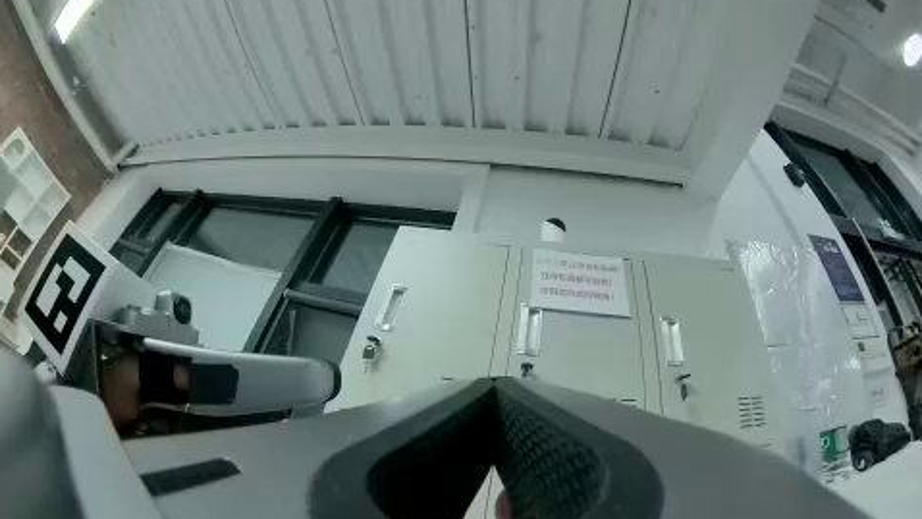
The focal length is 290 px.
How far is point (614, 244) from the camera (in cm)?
127.3
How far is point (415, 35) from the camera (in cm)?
124.2
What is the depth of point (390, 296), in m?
0.604
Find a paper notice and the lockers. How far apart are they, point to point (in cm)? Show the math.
Paper notice: pixel (577, 282), depth ≈ 62.1 cm
Lockers: pixel (583, 336), depth ≈ 54.6 cm
Offset across the image ≈ 9.8 cm
Depth offset = 62.1 - 54.6 = 7.5 cm
Distance = √(offset across the image² + depth offset²) = √(9.8² + 7.5²) = 12.3 cm
